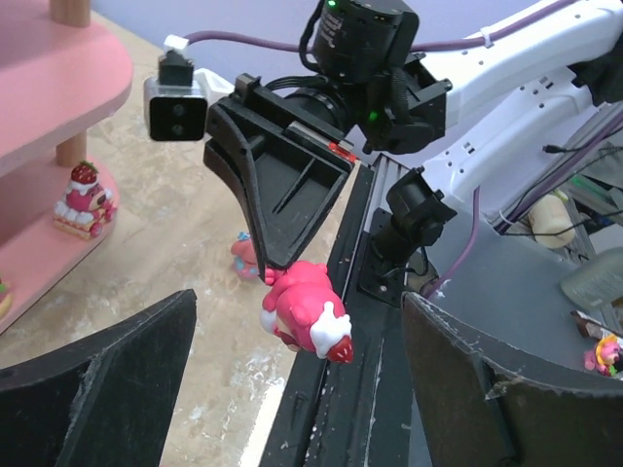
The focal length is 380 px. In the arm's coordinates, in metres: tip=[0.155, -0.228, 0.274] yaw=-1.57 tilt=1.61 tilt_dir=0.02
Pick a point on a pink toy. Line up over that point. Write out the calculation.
Pink toy: pixel (304, 311)
Spot straight below the gripper: (187, 465)
Offset right in the image ~ 0.012 m
Offset up in the image ~ 0.010 m
Image right, in the arm's axes = (cos(yaw), sin(yaw)) = (cos(-1.57), sin(-1.57)) = (0.001, -1.000)
Image up, in the arm's axes = (-sin(yaw), cos(yaw)) = (1.000, 0.001)
Move = offset right * image right + offset up * image up = 0.012 * (0.001, -1.000) + 0.010 * (1.000, 0.001) = (0.010, -0.012) m
New position = tip + move = (0.155, -0.228) + (0.010, -0.012) = (0.165, -0.240) m
Distance to move = sqrt(0.010**2 + (-0.012)**2) = 0.016 m
Lined up to begin with (within 0.02 m)? 0.016 < 0.02, so yes
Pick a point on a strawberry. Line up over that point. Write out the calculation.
Strawberry: pixel (85, 172)
Spot straight below the gripper: (187, 465)
Offset right in the image ~ -0.157 m
Offset up in the image ~ 0.203 m
Image right, in the arm's axes = (cos(yaw), sin(yaw)) = (cos(-1.57), sin(-1.57)) = (0.001, -1.000)
Image up, in the arm's axes = (-sin(yaw), cos(yaw)) = (1.000, 0.001)
Move = offset right * image right + offset up * image up = -0.157 * (0.001, -1.000) + 0.203 * (1.000, 0.001) = (0.203, 0.157) m
New position = tip + move = (0.155, -0.228) + (0.203, 0.157) = (0.358, -0.071) m
Distance to move = sqrt(0.203**2 + 0.157**2) = 0.257 m
Lined up to begin with (within 0.02 m)? 0.257 >= 0.02, so no
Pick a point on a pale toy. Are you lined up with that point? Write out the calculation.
Pale toy: pixel (85, 208)
Spot straight below the gripper: (187, 465)
Offset right in the image ~ -0.152 m
Offset up in the image ~ 0.189 m
Image right, in the arm's axes = (cos(yaw), sin(yaw)) = (cos(-1.57), sin(-1.57)) = (0.001, -1.000)
Image up, in the arm's axes = (-sin(yaw), cos(yaw)) = (1.000, 0.001)
Move = offset right * image right + offset up * image up = -0.152 * (0.001, -1.000) + 0.189 * (1.000, 0.001) = (0.189, 0.152) m
New position = tip + move = (0.155, -0.228) + (0.189, 0.152) = (0.344, -0.076) m
Distance to move = sqrt(0.189**2 + 0.152**2) = 0.243 m
Lined up (within 0.02 m)? 0.243 >= 0.02, so no
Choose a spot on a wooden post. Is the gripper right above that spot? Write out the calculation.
Wooden post: pixel (76, 148)
Spot straight below the gripper: (187, 465)
Offset right in the image ~ -0.195 m
Offset up in the image ~ 0.276 m
Image right, in the arm's axes = (cos(yaw), sin(yaw)) = (cos(-1.57), sin(-1.57)) = (0.001, -1.000)
Image up, in the arm's axes = (-sin(yaw), cos(yaw)) = (1.000, 0.001)
Move = offset right * image right + offset up * image up = -0.195 * (0.001, -1.000) + 0.276 * (1.000, 0.001) = (0.276, 0.195) m
New position = tip + move = (0.155, -0.228) + (0.276, 0.195) = (0.431, -0.033) m
Distance to move = sqrt(0.276**2 + 0.195**2) = 0.338 m
Lined up (within 0.02 m)? 0.338 >= 0.02, so no
